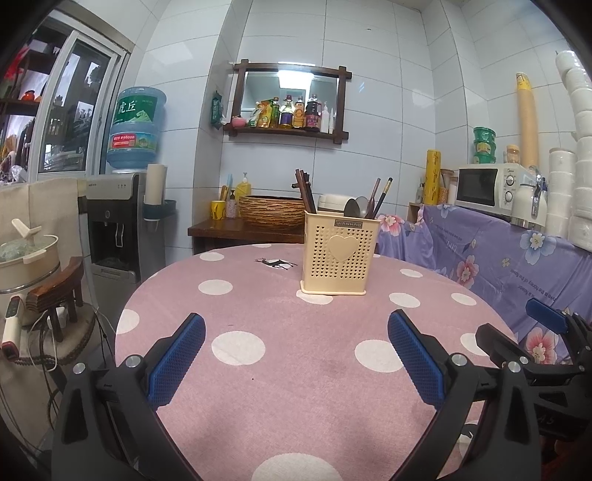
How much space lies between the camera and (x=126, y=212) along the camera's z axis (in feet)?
2.368

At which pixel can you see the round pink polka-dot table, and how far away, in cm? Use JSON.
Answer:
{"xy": [281, 355], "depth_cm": 26.0}

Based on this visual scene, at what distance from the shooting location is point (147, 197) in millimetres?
772

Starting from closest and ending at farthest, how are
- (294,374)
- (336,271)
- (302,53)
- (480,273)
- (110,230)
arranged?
(294,374) → (336,271) → (480,273) → (110,230) → (302,53)

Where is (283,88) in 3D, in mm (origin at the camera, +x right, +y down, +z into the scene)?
(-84, -1058, 1231)

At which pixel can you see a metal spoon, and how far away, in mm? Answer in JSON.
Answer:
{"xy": [356, 208], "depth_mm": 452}

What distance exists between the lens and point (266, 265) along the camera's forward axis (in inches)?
22.58

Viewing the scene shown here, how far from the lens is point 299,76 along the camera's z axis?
1203mm

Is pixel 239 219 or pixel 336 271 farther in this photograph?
pixel 239 219

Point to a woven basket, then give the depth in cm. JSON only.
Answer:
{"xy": [272, 211], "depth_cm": 99.9}

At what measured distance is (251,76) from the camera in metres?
1.192

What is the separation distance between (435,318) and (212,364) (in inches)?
14.98

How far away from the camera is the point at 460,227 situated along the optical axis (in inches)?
35.23

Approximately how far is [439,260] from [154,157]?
5.004 feet

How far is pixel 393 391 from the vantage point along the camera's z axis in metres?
0.200

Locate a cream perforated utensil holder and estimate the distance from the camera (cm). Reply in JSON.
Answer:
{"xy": [339, 257], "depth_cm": 42.2}

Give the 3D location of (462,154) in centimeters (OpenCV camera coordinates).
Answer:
(103.6, -58.7, 104.6)

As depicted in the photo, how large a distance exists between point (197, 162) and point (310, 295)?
911 millimetres

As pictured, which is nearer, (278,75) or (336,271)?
(336,271)

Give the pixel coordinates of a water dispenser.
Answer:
(122, 222)

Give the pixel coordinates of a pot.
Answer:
[26, 255]

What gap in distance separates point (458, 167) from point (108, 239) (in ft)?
6.040

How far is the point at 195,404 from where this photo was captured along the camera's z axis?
16.5 cm
